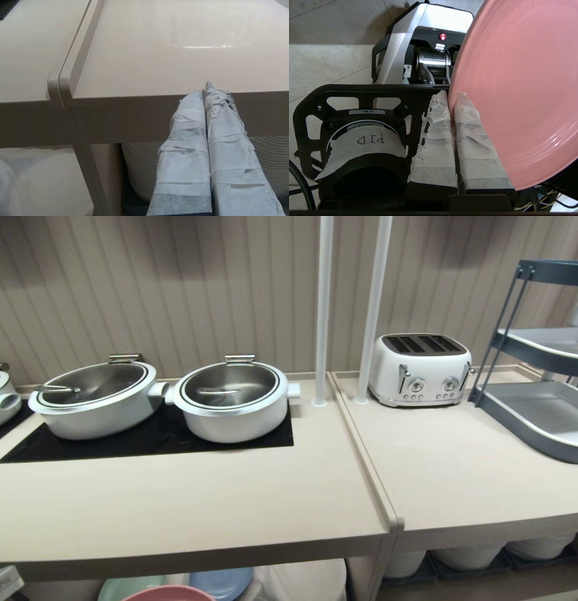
Please tell me the depth of the point at (34, 59) as seen from the camera. Give it in cm. Leave out the unit.
=> 49.1
Please tell me the depth of the point at (271, 21) as seen from the camera. Give it in cm. Leave out the unit.
=> 54.4
Please tell me the depth of the point at (66, 13) as seen from the camera. Give it in cm. Leave out the unit.
=> 63.0
